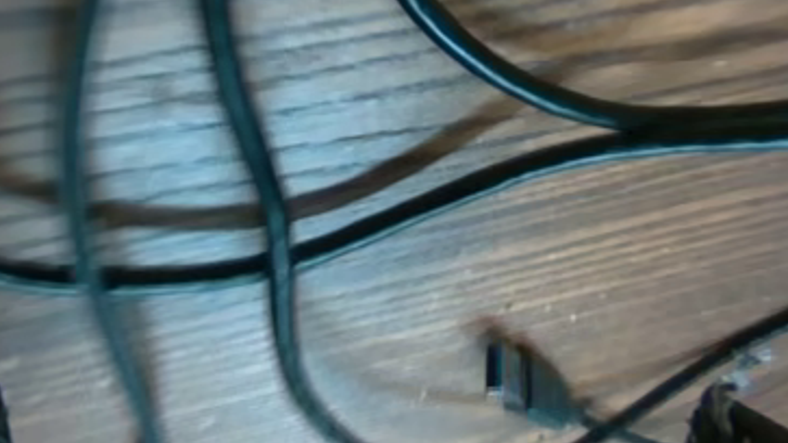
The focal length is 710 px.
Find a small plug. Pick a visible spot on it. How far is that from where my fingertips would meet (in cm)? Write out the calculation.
Where the fingertips would meet: pixel (349, 425), depth ≈ 9.5 cm
Small plug: pixel (524, 381), depth ≈ 18.8 cm
Ahead = object depth - fingertip depth = 18.8 - 9.5 = 9.3 cm
Right of the fingertips ≈ 4.6 cm
Down from the fingertips ≈ 2.1 cm
Straight-line distance = √(ahead² + right² + down²) = √(9.3² + 4.6² + 2.1²) = 10.6 cm
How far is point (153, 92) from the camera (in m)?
0.112
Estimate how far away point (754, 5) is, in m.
0.131
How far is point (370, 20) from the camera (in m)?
0.114
